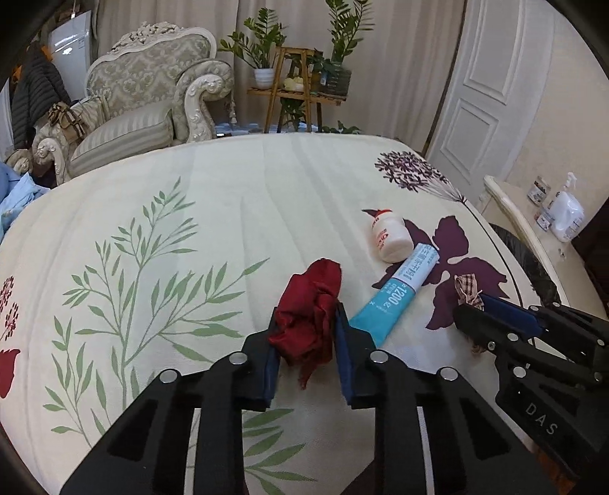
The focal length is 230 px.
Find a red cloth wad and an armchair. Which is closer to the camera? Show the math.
Red cloth wad: at (305, 313), depth ≈ 10.1 cm
Armchair: at (151, 86), depth ≈ 97.8 cm
Compare the depths: 10.1 < 97.8
Closer to the camera: red cloth wad
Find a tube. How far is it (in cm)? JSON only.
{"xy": [379, 315], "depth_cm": 12.1}
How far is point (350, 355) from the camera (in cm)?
8.0
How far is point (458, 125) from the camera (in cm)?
125.2
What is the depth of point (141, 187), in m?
0.192
